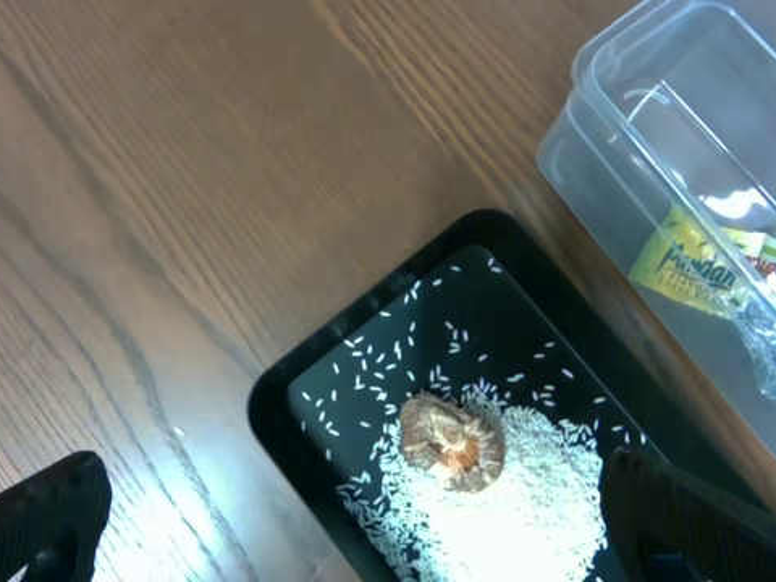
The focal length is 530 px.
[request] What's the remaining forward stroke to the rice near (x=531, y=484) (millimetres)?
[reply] 157
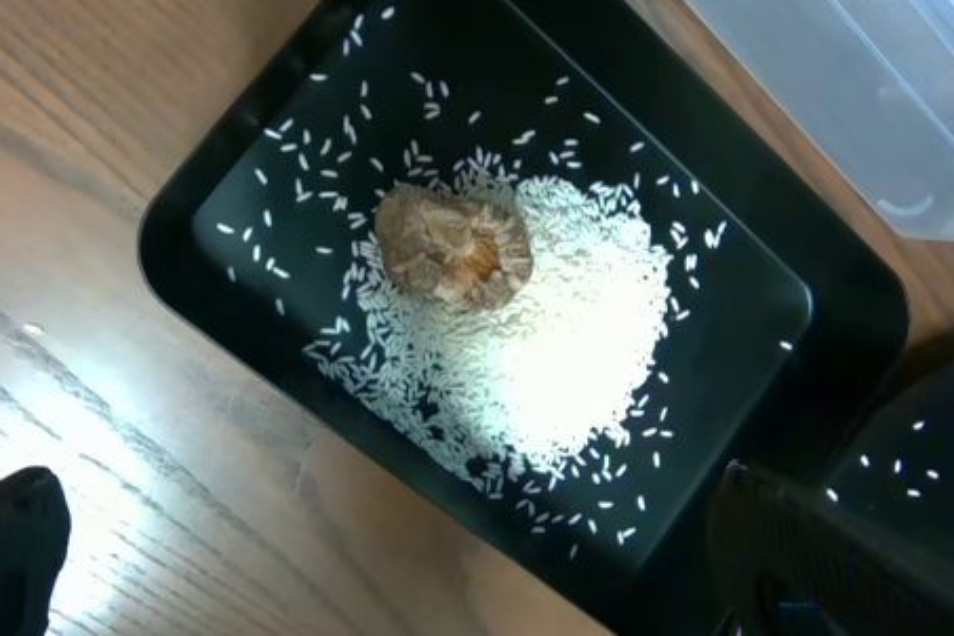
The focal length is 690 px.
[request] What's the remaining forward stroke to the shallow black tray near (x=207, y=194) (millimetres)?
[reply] 172
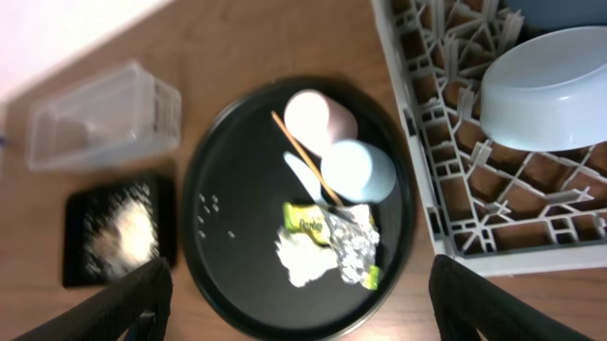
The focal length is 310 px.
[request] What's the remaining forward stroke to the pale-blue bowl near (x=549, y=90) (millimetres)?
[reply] 164
